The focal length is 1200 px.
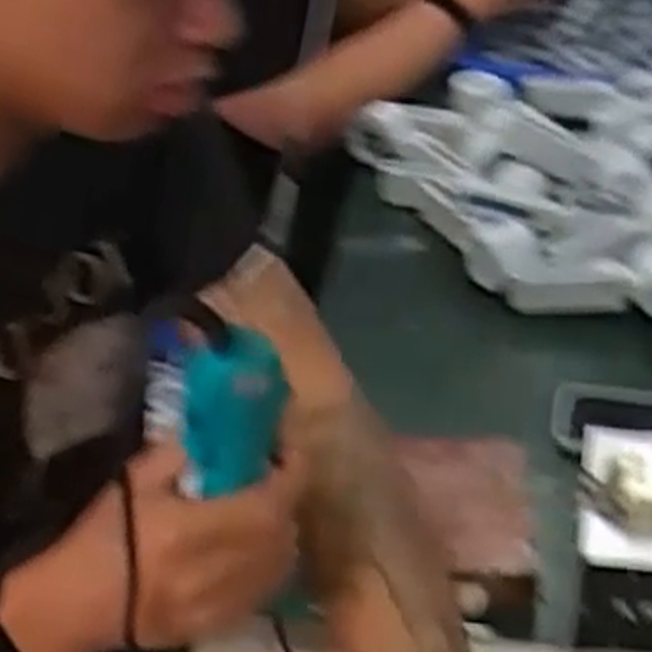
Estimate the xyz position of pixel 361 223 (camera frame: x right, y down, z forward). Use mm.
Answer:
(36, -101, 1182)

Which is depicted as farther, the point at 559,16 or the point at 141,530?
the point at 559,16

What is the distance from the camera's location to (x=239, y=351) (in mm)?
556

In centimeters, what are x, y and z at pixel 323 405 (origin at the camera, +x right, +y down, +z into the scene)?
(-0.1, 4.7, 71.3)

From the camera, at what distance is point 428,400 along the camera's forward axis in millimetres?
1061

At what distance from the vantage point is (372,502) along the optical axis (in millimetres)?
681

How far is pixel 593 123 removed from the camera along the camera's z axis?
129.5cm

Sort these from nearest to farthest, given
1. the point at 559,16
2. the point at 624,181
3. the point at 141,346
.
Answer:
1. the point at 141,346
2. the point at 624,181
3. the point at 559,16

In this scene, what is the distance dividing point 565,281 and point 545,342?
0.192 ft

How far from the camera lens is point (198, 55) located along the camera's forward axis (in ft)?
1.915

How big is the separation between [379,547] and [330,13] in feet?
3.584

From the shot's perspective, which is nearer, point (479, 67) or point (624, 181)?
point (624, 181)

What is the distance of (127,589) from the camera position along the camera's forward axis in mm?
609

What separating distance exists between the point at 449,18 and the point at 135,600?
37.15 inches

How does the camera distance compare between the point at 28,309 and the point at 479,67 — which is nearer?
the point at 28,309

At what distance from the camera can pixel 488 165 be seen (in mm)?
1176

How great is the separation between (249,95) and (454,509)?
0.618 metres

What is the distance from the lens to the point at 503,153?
46.51 inches

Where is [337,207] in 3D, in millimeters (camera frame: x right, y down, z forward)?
(12, -120, 1218)

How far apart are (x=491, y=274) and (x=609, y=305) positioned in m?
0.108

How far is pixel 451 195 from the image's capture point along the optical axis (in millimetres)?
1133

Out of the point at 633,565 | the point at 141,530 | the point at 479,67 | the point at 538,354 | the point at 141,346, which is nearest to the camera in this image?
the point at 141,530

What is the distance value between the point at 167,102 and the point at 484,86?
2.566 feet
